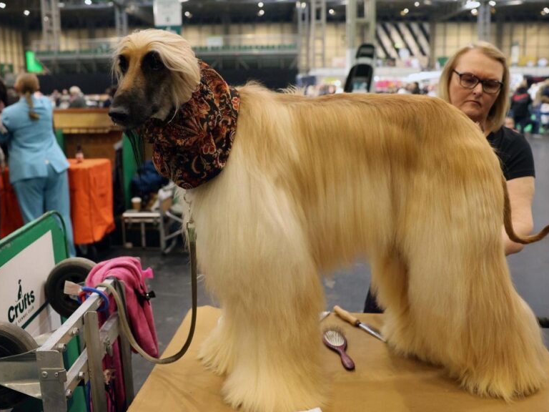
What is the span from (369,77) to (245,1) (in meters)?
18.5

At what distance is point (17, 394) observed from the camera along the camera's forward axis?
1.24 metres

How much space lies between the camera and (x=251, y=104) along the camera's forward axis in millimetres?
1392

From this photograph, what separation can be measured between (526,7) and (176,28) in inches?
997

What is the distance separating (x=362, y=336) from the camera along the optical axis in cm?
194

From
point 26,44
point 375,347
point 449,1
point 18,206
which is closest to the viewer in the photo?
point 375,347

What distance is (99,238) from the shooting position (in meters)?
4.53

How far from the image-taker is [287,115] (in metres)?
1.40

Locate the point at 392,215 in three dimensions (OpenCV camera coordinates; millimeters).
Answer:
(342, 28, 1460)

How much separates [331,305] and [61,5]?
19.5 m

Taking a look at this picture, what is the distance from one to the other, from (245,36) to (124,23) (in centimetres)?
513

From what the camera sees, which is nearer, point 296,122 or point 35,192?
point 296,122

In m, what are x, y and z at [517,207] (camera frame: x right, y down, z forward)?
(0.87, 0.00, 1.80)

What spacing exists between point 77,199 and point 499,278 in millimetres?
3885

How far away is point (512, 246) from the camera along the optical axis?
1801mm

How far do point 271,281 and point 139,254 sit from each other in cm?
369

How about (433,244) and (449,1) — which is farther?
(449,1)

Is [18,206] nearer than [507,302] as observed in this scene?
No

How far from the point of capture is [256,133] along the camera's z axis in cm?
135

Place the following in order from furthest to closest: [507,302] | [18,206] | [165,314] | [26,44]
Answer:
[26,44] > [18,206] > [165,314] > [507,302]

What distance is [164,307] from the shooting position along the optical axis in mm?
3616

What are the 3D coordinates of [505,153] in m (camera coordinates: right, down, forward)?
(0.86, -0.19, 1.87)

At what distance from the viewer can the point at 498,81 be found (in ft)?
5.77
